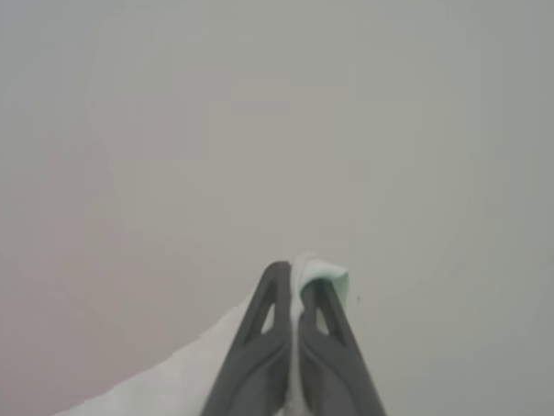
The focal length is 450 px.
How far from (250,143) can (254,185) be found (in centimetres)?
3.2

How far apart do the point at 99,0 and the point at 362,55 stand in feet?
0.729

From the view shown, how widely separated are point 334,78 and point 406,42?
0.059 m

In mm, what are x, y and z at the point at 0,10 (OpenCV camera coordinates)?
(-237, -169, 388)

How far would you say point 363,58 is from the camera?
13.49 inches

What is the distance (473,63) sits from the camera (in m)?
0.332

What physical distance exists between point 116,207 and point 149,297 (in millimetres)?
78

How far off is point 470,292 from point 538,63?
6.93 inches

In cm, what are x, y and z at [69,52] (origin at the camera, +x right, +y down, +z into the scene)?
(-17.3, -12.9, 38.0)

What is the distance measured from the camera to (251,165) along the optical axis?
14.02 inches

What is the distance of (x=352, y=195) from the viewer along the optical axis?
342mm

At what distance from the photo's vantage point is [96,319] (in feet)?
1.146

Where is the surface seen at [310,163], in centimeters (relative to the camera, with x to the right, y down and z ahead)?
(2.6, -3.4, 35.2)

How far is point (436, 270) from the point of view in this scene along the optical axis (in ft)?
1.102

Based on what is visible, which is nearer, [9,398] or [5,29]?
[9,398]

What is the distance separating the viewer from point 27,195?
37.9 cm

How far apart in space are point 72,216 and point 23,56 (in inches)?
5.61

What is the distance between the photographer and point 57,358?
1.071 feet

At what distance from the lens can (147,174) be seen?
14.68 inches
